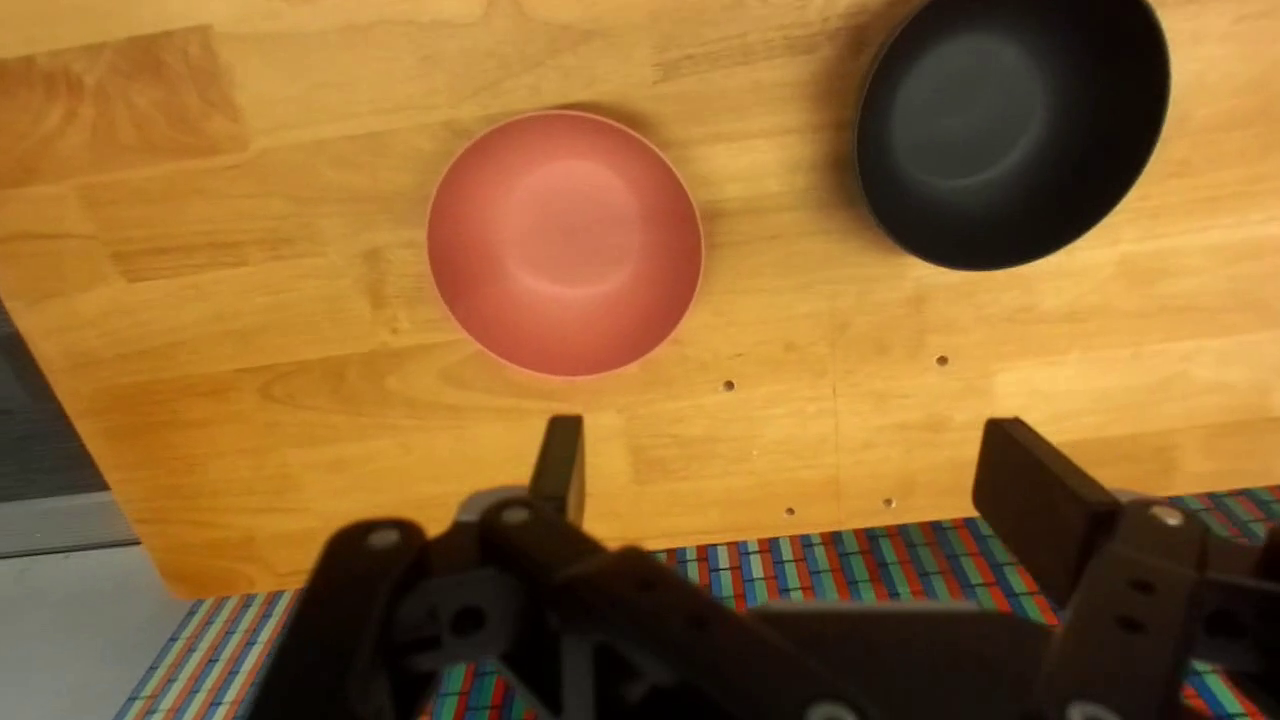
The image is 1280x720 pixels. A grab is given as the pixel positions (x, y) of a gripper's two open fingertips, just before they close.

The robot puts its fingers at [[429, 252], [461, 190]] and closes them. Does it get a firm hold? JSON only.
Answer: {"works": false, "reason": "slips"}

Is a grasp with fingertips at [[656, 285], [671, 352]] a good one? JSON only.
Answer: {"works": false, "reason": "off_balance"}

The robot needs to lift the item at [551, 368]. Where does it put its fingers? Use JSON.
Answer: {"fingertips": [[635, 297], [691, 342]]}

